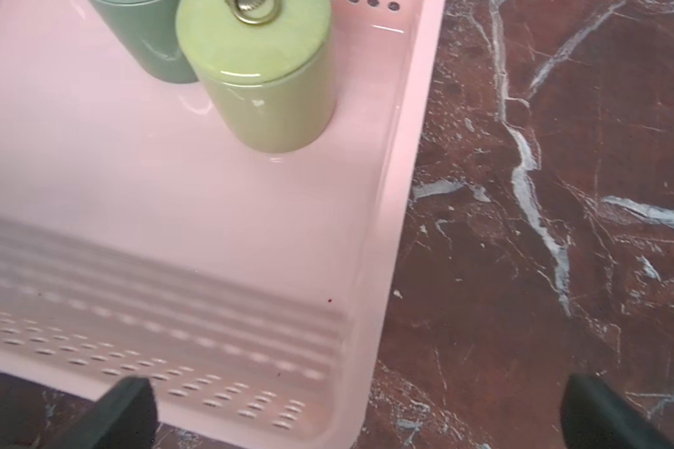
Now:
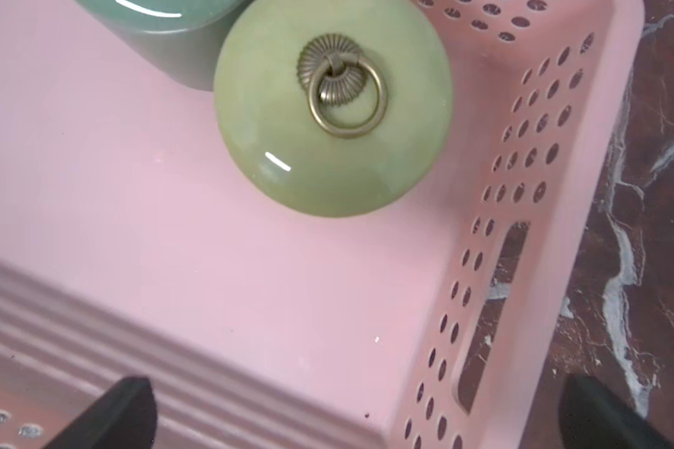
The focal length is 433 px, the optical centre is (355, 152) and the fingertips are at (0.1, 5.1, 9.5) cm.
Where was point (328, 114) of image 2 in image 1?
[245, 15]
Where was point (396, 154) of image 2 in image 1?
[291, 35]
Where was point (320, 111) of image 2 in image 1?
[239, 14]
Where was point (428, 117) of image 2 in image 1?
[311, 14]
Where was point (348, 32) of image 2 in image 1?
out of view
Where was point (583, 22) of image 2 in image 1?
out of view
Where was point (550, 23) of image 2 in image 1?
out of view
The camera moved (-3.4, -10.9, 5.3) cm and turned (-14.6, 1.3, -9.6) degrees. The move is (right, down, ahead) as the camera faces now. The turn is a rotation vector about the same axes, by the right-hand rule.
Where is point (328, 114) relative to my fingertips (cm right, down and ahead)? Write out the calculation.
In image 1: (245, 15)
Lens distortion: small
With the camera's turn undone = (245, 15) rotated by (14.6, -1.3, 9.6) degrees = (257, -142)
Parallax in y = -142 - 114 = -256 px
Pixels from centre = -142 - 152 = -294 px
Depth = (focal length · move down - pixels from centre · move ahead) / parallax = (433 · (-10.9) - (-294) · 5.3) / (-256) = (-4719.7 - (-1558.2)) / (-256) = -3161.5 / (-256) = 12.3 cm
Right of the camera = (x - centre x) · depth / focal length = (328 - 355) · 12.3 / 433 = -0.8 cm
Down from the camera = (y - centre y) · depth / focal length = (114 - 152) · 12.3 / 433 = -1.1 cm
Offset = (right, down, depth) - fingertips = (-0.8, -1.1, 12.3) - (0.1, 5.1, 9.5) = (-0.9, -6.2, 2.8) cm
Between the fingers? no
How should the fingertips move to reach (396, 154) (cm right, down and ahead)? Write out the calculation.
In image 1: (291, 35)
Lens distortion: small
With the camera's turn undone = (291, 35) rotated by (14.6, -1.3, 9.6) degrees = (306, -107)
Parallax in y = -107 - 154 = -261 px
Pixels from centre = -107 - 152 = -259 px
Depth = (focal length · move down - pixels from centre · move ahead) / parallax = (433 · (-10.9) - (-259) · 5.3) / (-261) = (-4719.7 - (-1372.7)) / (-261) = -3347 / (-261) = 12.8 cm
Right of the camera = (x - centre x) · depth / focal length = (396 - 355) · 12.8 / 433 = 1.2 cm
Down from the camera = (y - centre y) · depth / focal length = (154 - 152) · 12.8 / 433 = 0.1 cm
Offset = (right, down, depth) - fingertips = (1.2, 0.1, 12.8) - (0.1, 5.1, 9.5) = (1.1, -5.0, 3.3) cm
Between the fingers? no
